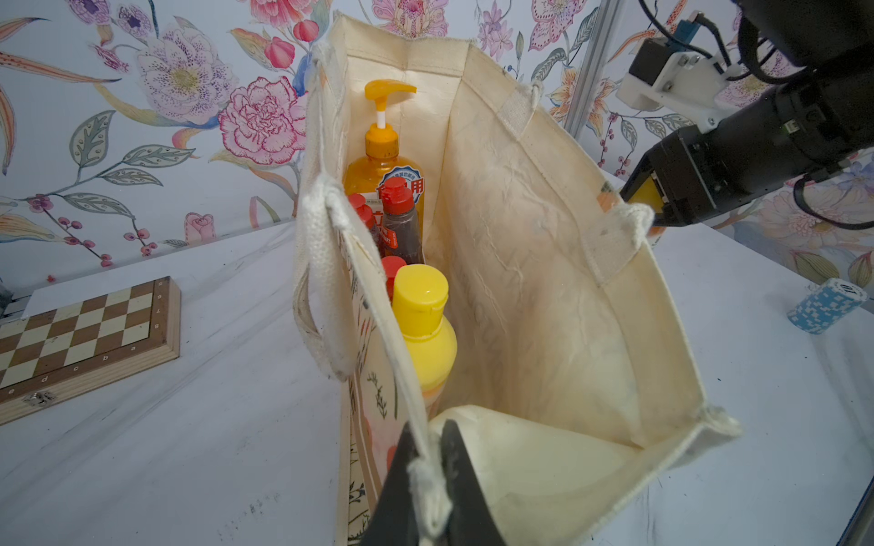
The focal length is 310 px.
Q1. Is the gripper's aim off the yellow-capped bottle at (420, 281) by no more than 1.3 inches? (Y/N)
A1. Y

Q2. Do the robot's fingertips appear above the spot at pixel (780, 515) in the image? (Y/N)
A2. Y.

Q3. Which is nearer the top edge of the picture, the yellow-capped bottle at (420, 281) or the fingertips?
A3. The yellow-capped bottle at (420, 281) is closer to the top edge than the fingertips.

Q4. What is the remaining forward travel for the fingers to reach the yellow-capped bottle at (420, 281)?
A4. I'd say 2.7 inches.

